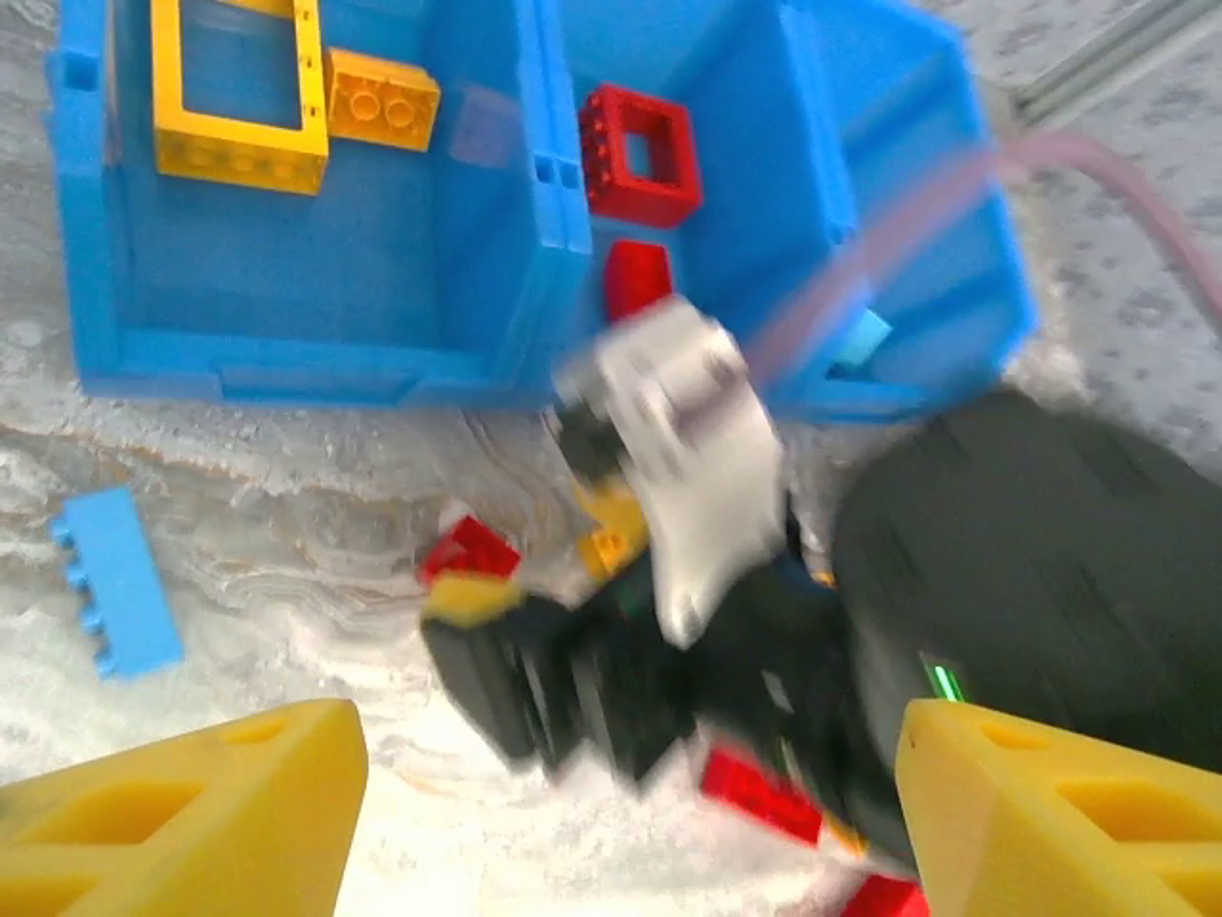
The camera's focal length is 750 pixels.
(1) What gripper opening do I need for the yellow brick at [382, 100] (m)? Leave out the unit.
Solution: 0.049
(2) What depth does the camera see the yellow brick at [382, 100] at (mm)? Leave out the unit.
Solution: 350
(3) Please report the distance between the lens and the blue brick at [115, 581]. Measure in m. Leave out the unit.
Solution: 0.247
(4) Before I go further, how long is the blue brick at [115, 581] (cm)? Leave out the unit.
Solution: 6.3
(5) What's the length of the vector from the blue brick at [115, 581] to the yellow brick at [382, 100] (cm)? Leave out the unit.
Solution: 24.0
